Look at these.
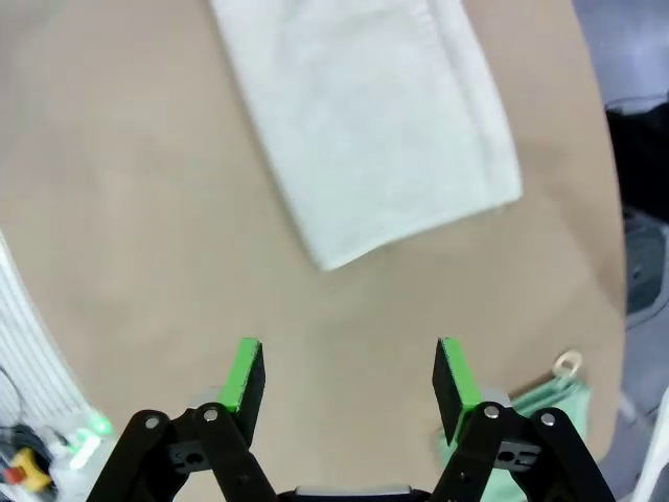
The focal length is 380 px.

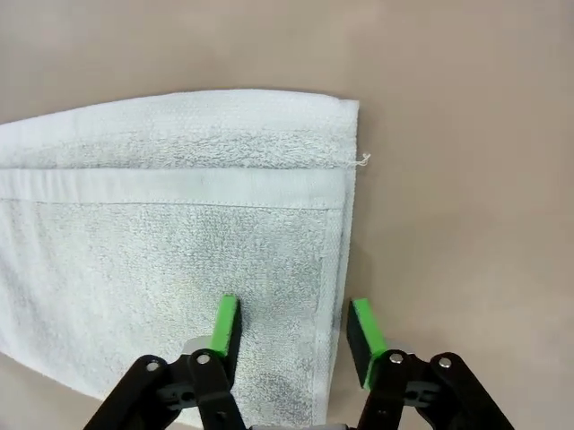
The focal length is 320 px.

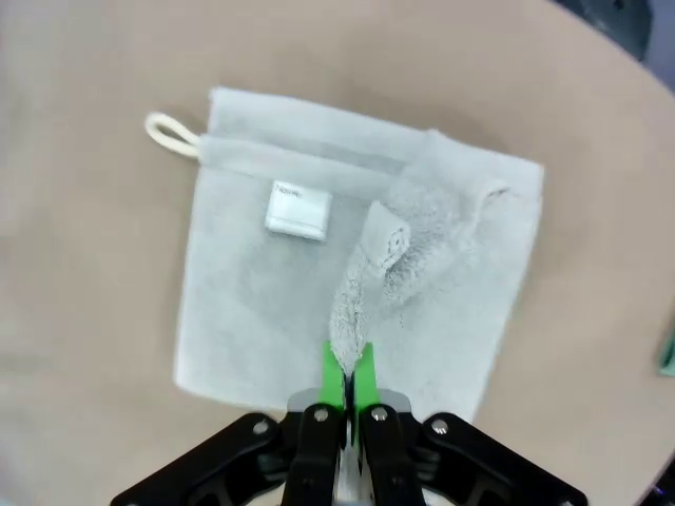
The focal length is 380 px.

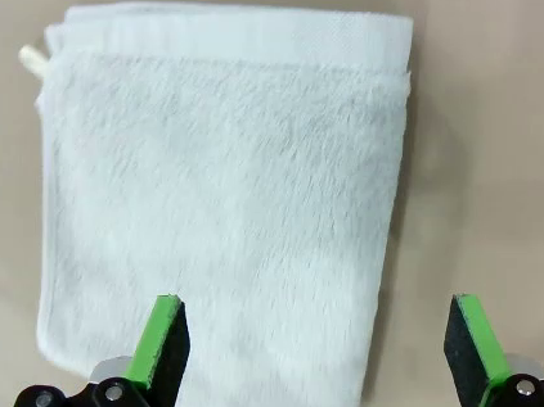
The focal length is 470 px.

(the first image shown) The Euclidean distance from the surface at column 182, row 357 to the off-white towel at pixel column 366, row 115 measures 262 mm.
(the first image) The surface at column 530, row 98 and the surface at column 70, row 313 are 463 mm apart.
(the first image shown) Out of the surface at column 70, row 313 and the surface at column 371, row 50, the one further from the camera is the surface at column 70, row 313.
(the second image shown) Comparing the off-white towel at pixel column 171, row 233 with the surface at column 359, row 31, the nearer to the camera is the surface at column 359, row 31.
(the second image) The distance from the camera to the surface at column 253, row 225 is 144 mm.
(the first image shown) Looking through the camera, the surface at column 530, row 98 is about 268 mm away.
